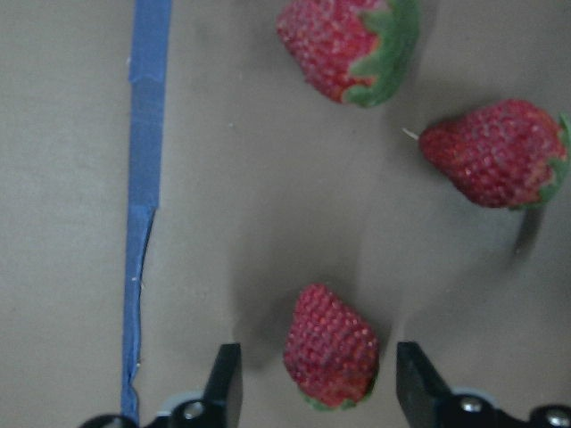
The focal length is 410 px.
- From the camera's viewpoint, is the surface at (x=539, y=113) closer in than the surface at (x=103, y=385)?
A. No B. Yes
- B
